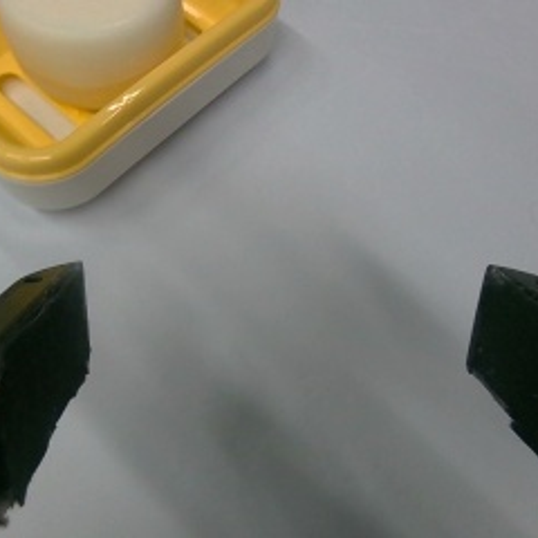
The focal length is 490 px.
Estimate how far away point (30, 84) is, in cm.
19.1
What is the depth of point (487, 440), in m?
0.159
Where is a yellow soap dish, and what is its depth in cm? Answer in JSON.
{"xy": [57, 149], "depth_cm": 15.0}
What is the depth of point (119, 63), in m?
0.162
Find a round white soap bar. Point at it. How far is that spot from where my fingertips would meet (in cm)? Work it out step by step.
Where the fingertips would meet: pixel (268, 297), depth ≈ 11.2 cm
Round white soap bar: pixel (86, 43), depth ≈ 15.6 cm
Ahead = object depth - fingertip depth = 15.6 - 11.2 = 4.4 cm
Right of the fingertips ≈ -5.5 cm
Down from the fingertips ≈ -7.9 cm
Total distance = sqrt(ahead^2 + right^2 + down^2) = sqrt(4.4^2 + (-5.5)^2 + (-7.9)^2) = 10.6 cm
